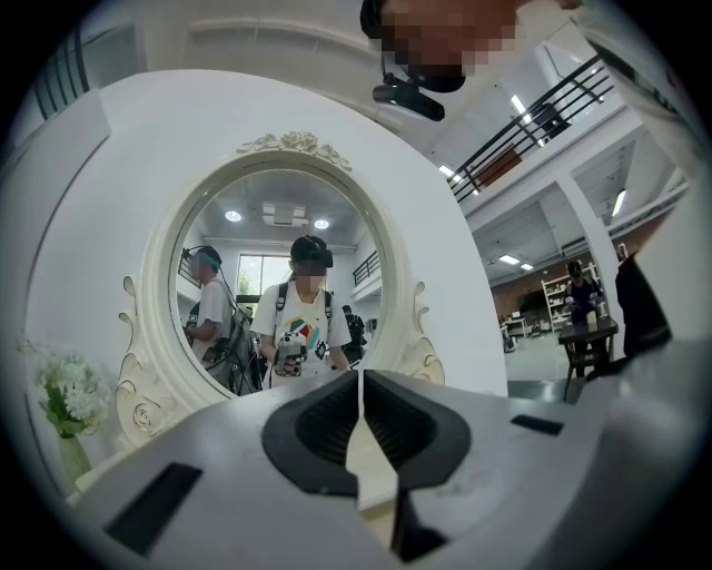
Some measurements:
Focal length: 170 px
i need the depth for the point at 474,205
92.8 inches
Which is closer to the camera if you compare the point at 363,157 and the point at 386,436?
The point at 386,436
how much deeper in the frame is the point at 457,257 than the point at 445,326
7.0 inches
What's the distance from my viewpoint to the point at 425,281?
17.4 inches
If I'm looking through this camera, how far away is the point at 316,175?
17.0 inches
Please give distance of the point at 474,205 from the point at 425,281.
116.7 inches
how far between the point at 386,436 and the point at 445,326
16.4 inches
